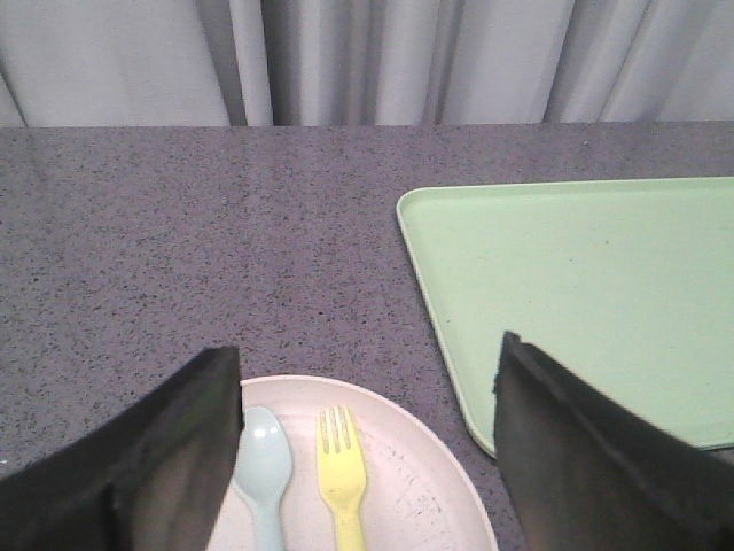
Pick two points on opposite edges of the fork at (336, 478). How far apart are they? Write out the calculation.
Real size ≈ 2.6 cm
Endpoints: (319, 479), (366, 477)
Apparent size = √((366 − 319)² + (479 − 477)²) = 47 px
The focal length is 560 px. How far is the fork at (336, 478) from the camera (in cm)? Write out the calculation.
Distance = focal length × real size / apparent size = 560 × 2.6 / 47 = 31.0 cm
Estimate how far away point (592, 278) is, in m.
0.437
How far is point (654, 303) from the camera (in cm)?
41.8
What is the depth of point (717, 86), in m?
0.670
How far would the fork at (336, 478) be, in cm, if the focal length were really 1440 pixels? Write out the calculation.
Distance = focal length × real size / apparent size = 1440 × 2.6 / 47 = 79.7 cm
